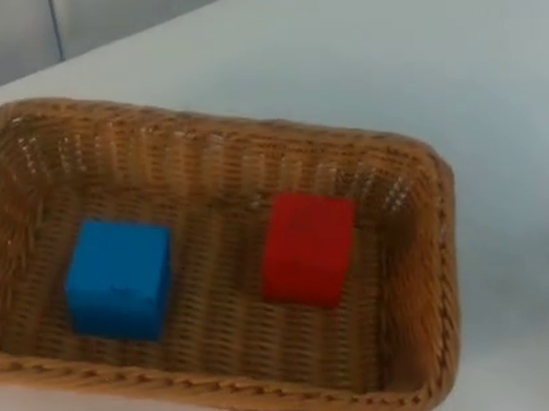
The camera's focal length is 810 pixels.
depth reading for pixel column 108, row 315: 0.457 metres.
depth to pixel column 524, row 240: 0.556 metres.
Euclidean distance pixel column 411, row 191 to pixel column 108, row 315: 0.202 metres.
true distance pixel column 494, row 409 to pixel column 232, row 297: 0.171 metres.
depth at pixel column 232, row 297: 0.501 metres.
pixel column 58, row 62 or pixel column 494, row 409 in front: Pixel column 494, row 409.
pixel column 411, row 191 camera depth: 0.513 metres.
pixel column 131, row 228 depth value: 0.465 metres.
